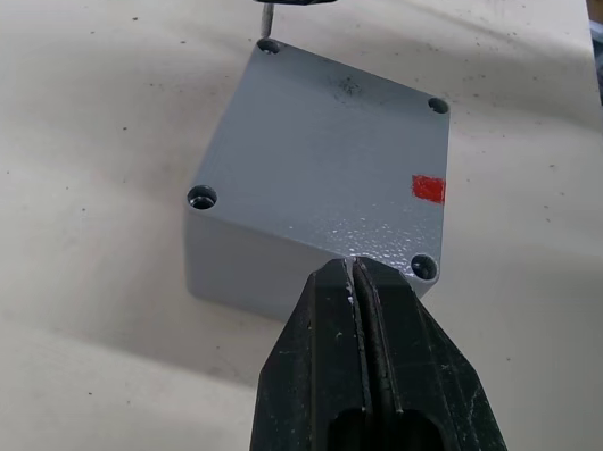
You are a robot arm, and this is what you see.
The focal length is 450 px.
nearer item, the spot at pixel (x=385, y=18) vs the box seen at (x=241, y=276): the box seen at (x=241, y=276)
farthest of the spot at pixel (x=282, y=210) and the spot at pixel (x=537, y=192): the spot at pixel (x=537, y=192)
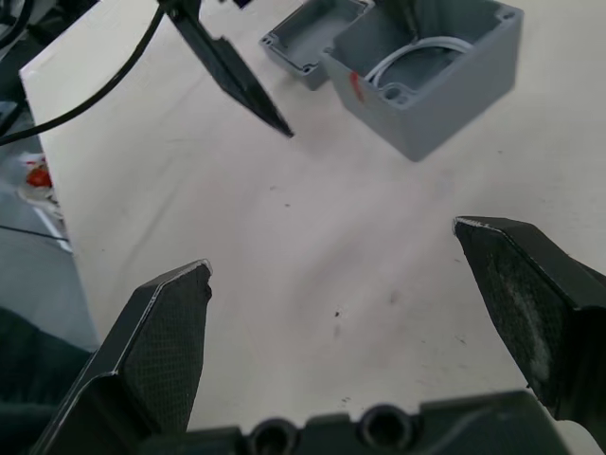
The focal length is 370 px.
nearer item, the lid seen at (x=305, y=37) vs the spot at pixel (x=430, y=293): the spot at pixel (x=430, y=293)
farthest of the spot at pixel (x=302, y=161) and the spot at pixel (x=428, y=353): the spot at pixel (x=302, y=161)
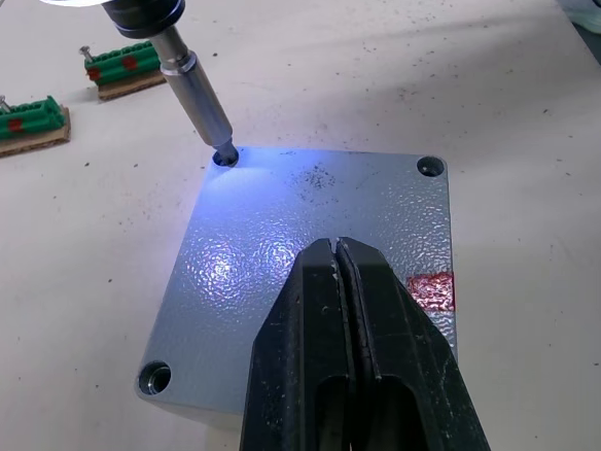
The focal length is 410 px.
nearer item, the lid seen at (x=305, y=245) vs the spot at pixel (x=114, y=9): the spot at pixel (x=114, y=9)
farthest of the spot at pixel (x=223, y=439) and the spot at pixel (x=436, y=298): the spot at pixel (x=223, y=439)
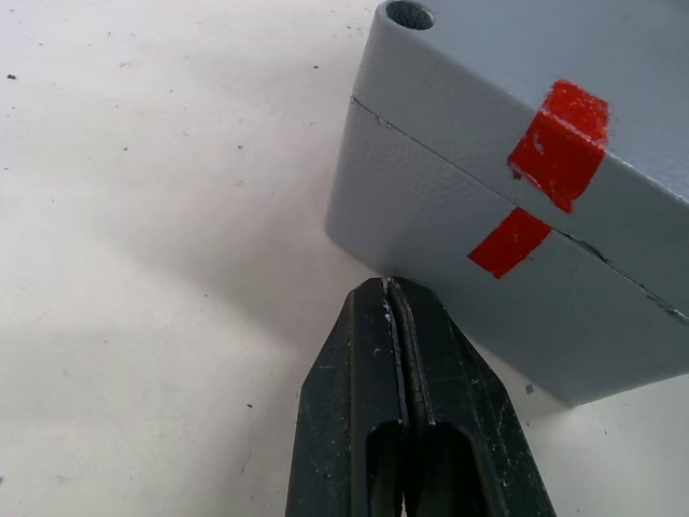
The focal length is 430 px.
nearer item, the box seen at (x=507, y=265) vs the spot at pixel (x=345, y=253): the box seen at (x=507, y=265)
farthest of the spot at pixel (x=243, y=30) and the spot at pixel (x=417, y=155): the spot at pixel (x=243, y=30)
